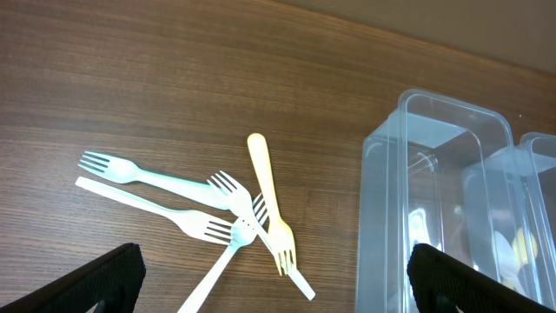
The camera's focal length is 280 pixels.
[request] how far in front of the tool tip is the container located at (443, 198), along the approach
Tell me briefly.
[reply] It's 23.7 centimeters.
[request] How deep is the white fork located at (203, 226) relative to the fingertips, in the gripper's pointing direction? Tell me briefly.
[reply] Roughly 16.0 centimeters ahead of the tips.
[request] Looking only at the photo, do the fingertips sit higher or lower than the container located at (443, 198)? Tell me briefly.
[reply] In the photo, the fingertips appear lower than the container located at (443, 198).
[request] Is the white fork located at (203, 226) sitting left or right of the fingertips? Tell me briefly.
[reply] Easy: left.
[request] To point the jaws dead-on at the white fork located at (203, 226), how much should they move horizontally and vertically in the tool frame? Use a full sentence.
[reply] The gripper should go 7.7 centimeters to the left and 12.1 centimeters down.
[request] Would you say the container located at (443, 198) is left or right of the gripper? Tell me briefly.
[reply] For the container located at (443, 198), it's right.
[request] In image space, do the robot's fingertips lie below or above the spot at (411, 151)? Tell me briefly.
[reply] The robot's fingertips appear below the spot at (411, 151) in the frame.
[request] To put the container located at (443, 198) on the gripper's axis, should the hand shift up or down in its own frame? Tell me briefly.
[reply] It's down.
